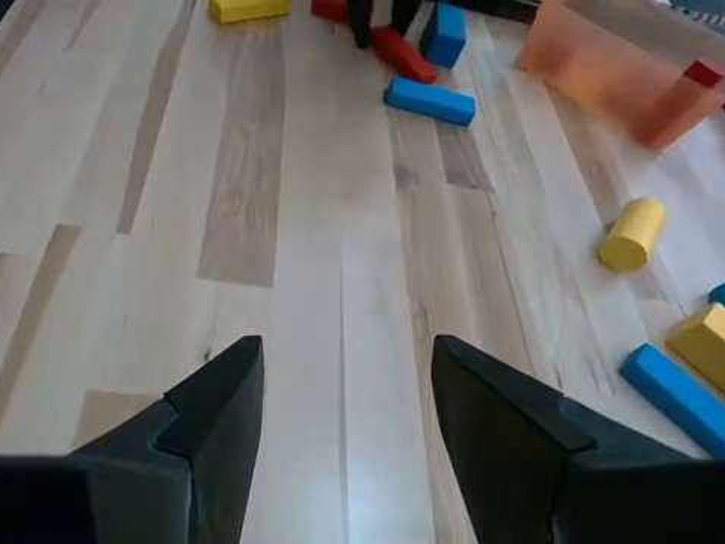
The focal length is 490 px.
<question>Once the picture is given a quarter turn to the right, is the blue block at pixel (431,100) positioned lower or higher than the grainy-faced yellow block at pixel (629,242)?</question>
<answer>Higher.</answer>
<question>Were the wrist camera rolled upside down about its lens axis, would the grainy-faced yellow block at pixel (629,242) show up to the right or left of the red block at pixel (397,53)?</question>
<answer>Left.</answer>
